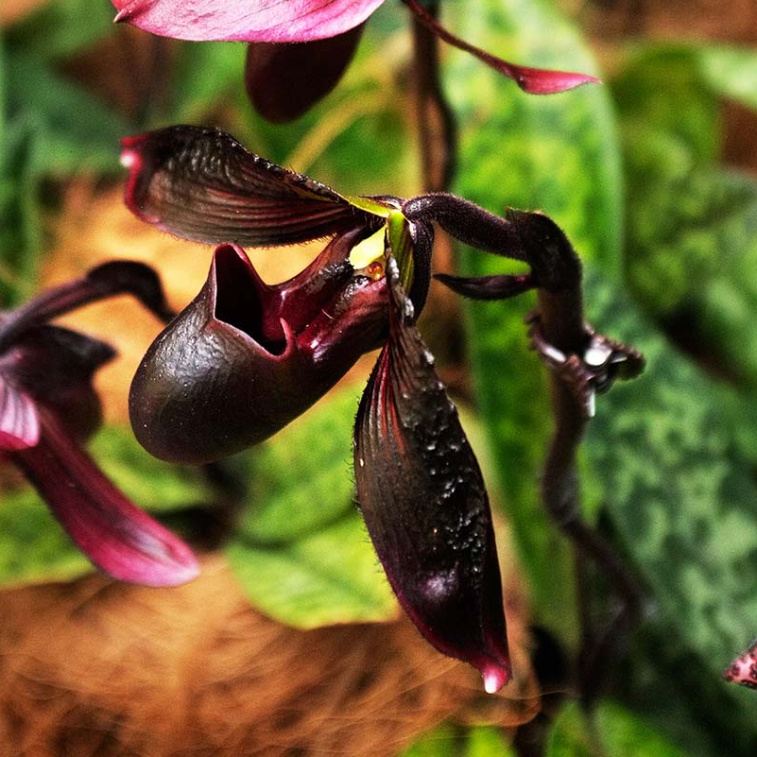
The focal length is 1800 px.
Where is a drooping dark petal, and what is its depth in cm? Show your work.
Position in the image: (429, 503)
Opposite edges: (388, 261), (490, 690)
Apparent span = √((490 - 388)² + (690 - 261)²) = 441 px
Real span ≈ 5.7 cm
Distance = focal length · real span / apparent span = 1800 · 5.7 / 441 = 23.3 cm
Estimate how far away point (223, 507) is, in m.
0.37
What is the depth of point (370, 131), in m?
0.44
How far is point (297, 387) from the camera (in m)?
0.24
